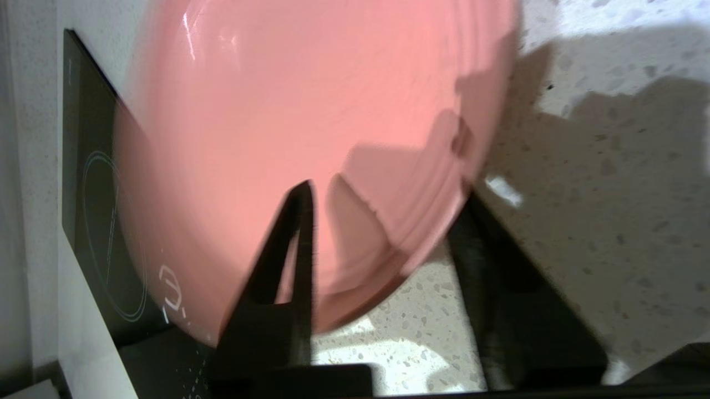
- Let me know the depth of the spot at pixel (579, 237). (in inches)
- 4.3 in.
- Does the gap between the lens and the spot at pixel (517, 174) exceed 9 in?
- No.
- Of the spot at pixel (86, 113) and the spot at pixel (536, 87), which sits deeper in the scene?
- The spot at pixel (86, 113).
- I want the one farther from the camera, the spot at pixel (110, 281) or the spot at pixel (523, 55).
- The spot at pixel (110, 281).
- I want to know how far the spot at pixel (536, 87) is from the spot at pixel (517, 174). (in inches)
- 1.1 in.
